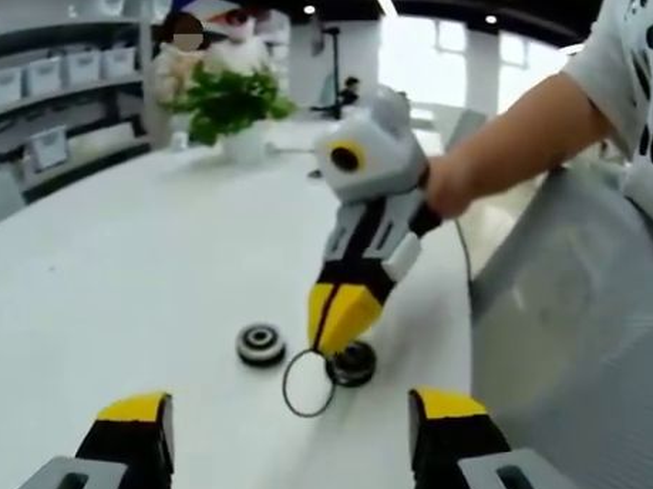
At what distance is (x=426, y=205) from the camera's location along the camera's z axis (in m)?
0.210

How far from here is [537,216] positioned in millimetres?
284

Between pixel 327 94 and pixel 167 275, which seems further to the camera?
pixel 327 94

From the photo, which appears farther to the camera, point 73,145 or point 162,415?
point 73,145

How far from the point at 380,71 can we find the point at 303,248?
4953 millimetres

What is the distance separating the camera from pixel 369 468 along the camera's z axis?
0.164 meters

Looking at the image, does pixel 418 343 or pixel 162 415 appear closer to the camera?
pixel 162 415

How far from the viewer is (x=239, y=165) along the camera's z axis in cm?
83.7

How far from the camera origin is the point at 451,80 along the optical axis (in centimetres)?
410.1

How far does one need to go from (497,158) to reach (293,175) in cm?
54.4

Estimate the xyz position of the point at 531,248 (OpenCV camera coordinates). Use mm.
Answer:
(233, 1, 286)

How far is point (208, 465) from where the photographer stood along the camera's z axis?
154 millimetres

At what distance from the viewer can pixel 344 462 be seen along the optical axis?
167 mm

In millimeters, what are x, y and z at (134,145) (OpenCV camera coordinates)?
(-1597, -868, 2101)

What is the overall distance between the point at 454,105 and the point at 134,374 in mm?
5235

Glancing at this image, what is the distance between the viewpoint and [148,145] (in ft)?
7.636

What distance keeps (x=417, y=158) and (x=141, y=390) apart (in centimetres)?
29.1
